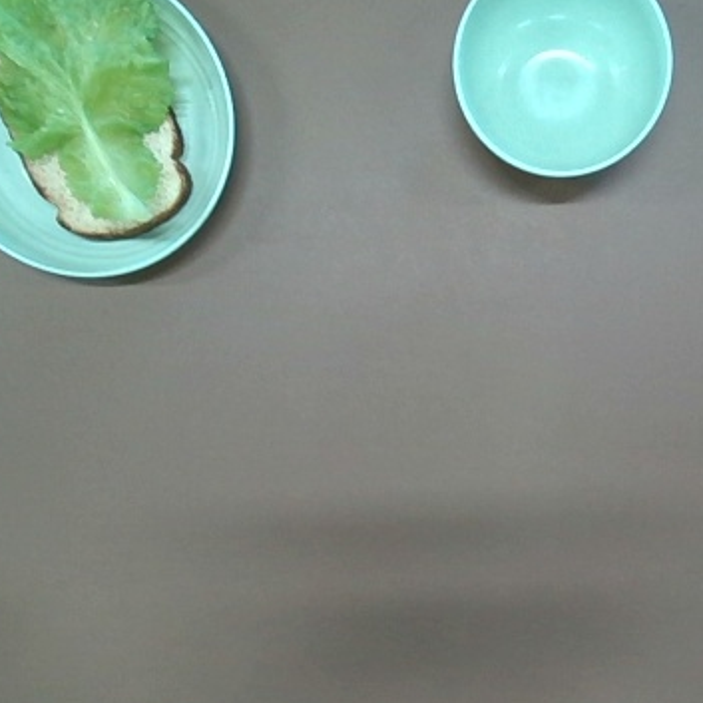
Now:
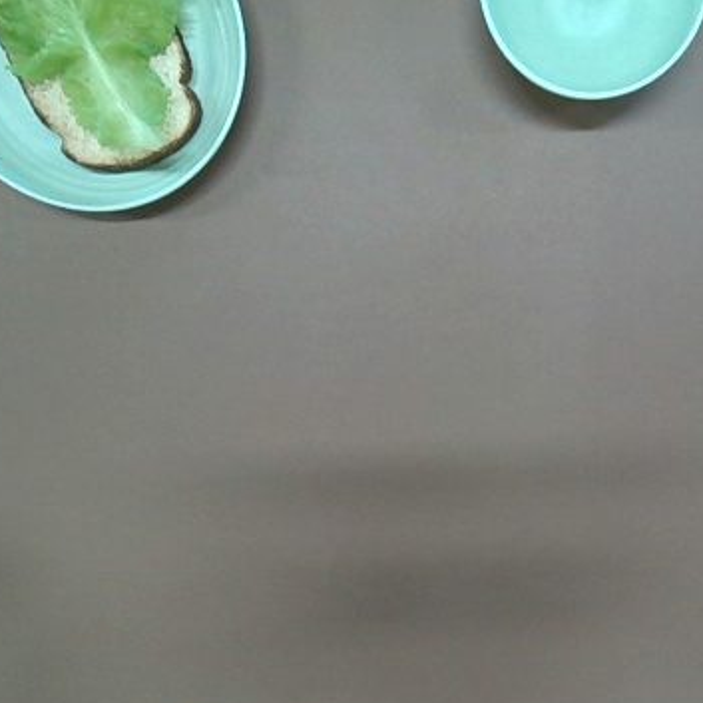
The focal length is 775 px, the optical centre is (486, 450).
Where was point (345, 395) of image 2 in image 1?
[324, 454]
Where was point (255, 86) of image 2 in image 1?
[243, 161]
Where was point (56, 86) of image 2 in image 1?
[54, 161]
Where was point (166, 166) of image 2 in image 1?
[156, 235]
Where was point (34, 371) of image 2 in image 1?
[23, 428]
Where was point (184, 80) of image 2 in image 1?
[175, 156]
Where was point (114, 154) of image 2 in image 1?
[106, 224]
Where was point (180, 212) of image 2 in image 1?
[168, 277]
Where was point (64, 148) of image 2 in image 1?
[59, 218]
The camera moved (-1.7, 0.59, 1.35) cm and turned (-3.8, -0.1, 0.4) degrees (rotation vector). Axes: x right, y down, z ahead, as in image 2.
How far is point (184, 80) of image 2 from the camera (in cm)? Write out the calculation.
Same point in image 1: (175, 156)
Lens distortion: small
Without the rotation = (175, 156) rotated by (3.8, 0.1, -0.4) degrees = (166, 98)
Shift in x = 166 - 184 = -18 px
Pixels from centre = 166 - 486 = -320 px
Depth = (focal length * move right - pixels from centre * move ahead) / shift = (775 * (-1.7) - (-320) * 1.35) / (-18) = (-1317.5 - (-432)) / (-18) = -885.5 / (-18) = 49.2 cm
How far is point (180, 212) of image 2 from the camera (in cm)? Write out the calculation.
Same point in image 1: (168, 277)
Lens distortion: small
Without the rotation = (168, 277) rotated by (3.8, 0.1, -0.4) degrees = (163, 225)
Shift in x = 163 - 180 = -17 px
Pixels from centre = 163 - 486 = -323 px
Depth = (focal length * move right - pixels from centre * move ahead) / shift = (775 * (-1.7) - (-323) * 1.35) / (-17) = (-1317.5 - (-436.05)) / (-17) = -881.45 / (-17) = 51.9 cm
